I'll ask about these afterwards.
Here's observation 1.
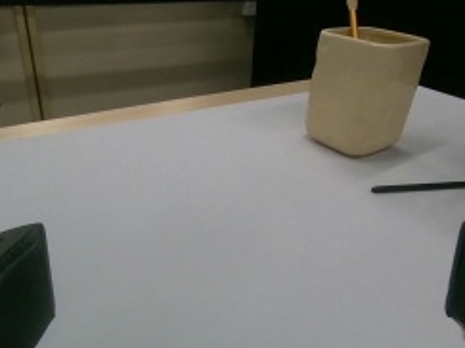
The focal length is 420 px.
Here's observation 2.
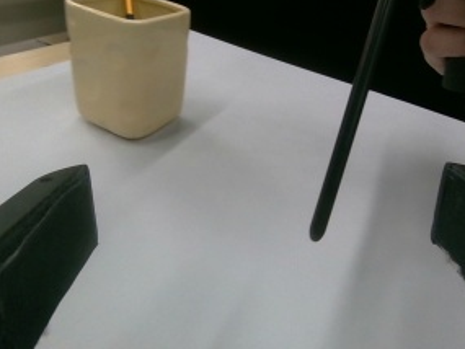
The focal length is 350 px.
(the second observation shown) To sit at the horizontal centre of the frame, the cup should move right.
